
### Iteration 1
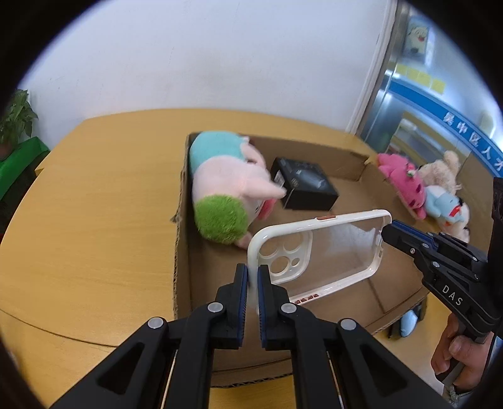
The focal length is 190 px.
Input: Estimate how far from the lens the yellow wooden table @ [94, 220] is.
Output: 22.6 cm
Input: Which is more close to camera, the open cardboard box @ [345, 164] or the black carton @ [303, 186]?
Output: the black carton
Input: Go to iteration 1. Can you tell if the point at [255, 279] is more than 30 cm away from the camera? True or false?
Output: false
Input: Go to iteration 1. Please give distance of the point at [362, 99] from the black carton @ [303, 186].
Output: 89.0 cm

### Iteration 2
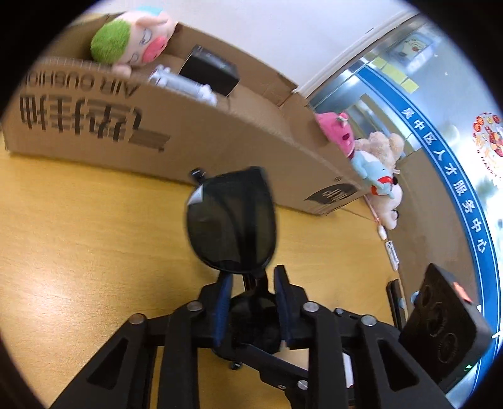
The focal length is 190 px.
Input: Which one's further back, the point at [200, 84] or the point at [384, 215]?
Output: the point at [384, 215]
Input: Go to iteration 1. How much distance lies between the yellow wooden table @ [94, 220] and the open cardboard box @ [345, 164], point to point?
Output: 53.7 cm
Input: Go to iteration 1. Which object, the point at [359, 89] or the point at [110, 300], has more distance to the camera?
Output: the point at [359, 89]
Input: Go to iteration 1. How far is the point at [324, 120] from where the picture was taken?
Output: 83.8 cm
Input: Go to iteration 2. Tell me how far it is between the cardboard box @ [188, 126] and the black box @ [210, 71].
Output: 22.7 cm
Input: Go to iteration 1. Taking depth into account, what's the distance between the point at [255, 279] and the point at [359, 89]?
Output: 107.2 cm
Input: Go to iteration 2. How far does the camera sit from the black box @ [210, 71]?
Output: 24.2 cm
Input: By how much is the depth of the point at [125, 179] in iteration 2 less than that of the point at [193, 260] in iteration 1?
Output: 9.2 cm
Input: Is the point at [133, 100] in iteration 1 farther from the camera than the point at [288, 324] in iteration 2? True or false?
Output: true
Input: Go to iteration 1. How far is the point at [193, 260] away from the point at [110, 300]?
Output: 11.7 cm
